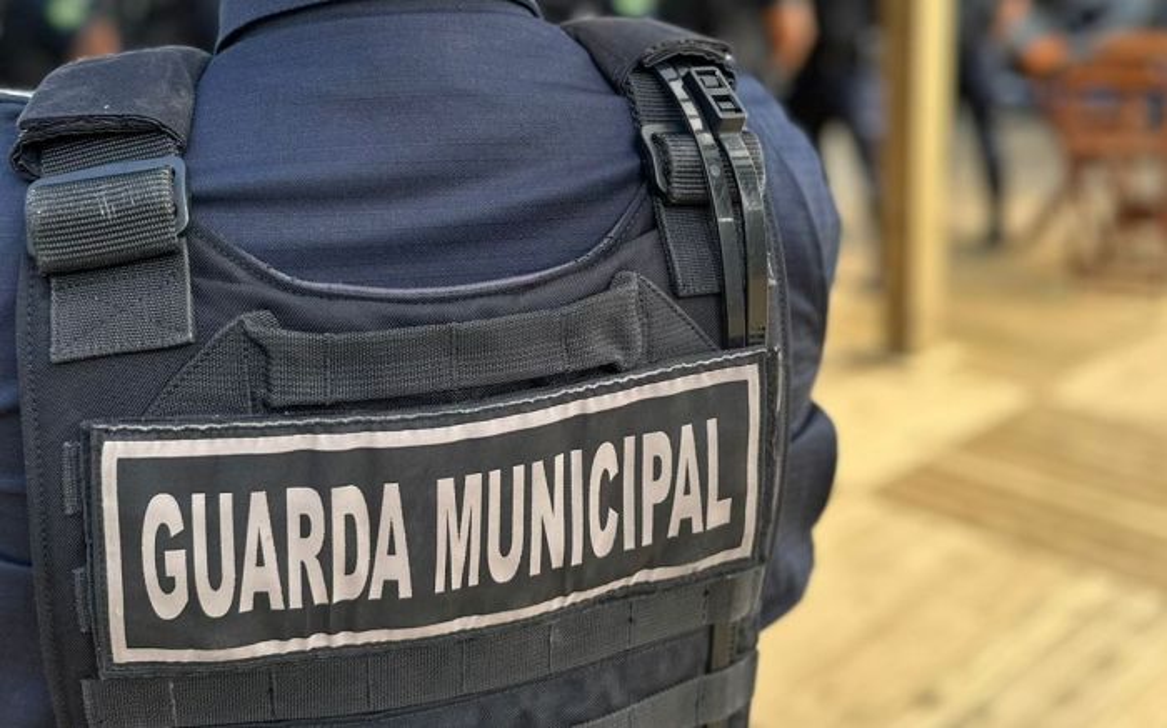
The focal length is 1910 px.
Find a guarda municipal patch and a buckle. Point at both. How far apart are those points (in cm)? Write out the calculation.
Guarda municipal patch: pixel (420, 513), depth ≈ 73.5 cm
Buckle: pixel (124, 172), depth ≈ 70.2 cm
Offset in the image plane ≈ 16.7 cm
Depth offset = 73.5 - 70.2 = 3.3 cm
Total distance = √(offset in the image plane² + depth offset²) = √(16.7² + 3.3²) = 17.0 cm
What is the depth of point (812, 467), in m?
0.877
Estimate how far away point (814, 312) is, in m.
0.842
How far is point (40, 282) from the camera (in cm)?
69.5
